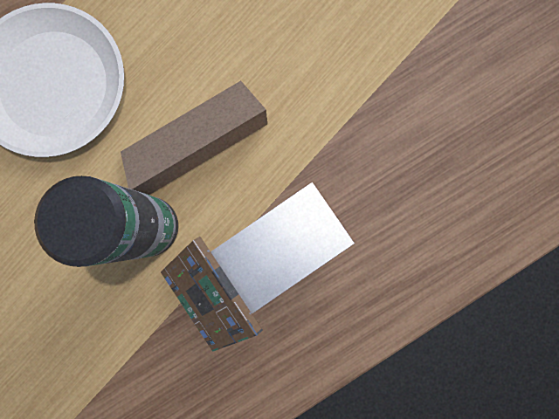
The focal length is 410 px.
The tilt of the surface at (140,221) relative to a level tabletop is 90°.
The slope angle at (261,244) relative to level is 0°.
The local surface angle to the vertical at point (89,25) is 53°.
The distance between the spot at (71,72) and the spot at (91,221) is 208 mm.
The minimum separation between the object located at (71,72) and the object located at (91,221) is 62 mm.
